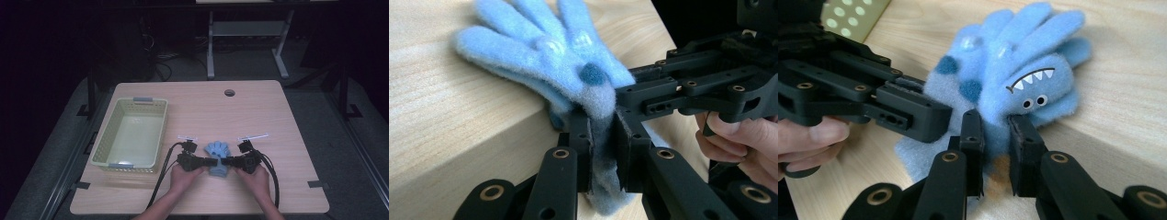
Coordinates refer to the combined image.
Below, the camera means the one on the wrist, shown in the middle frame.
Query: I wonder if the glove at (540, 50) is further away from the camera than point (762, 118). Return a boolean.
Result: false
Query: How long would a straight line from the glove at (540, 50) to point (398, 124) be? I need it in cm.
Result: approx. 6 centimetres
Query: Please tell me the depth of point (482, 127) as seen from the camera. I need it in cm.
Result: approx. 8 centimetres
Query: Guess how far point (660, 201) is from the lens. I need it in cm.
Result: approx. 6 centimetres
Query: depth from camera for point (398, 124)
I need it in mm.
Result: approx. 67 millimetres
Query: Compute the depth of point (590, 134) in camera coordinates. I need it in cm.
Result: approx. 8 centimetres
